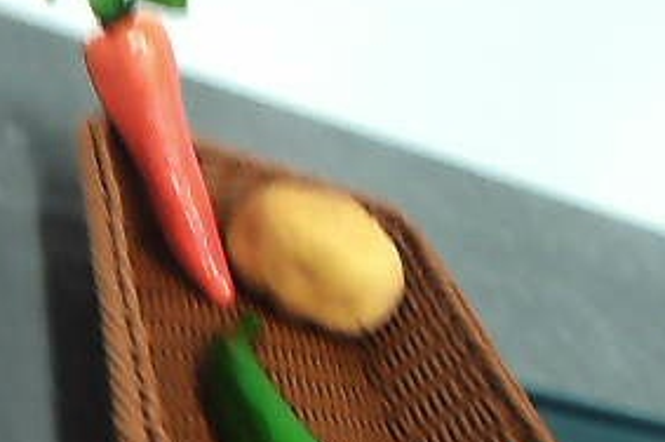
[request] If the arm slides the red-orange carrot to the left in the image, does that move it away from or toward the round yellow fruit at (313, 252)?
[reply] Away from
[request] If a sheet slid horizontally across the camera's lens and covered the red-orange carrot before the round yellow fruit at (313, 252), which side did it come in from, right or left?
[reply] Left
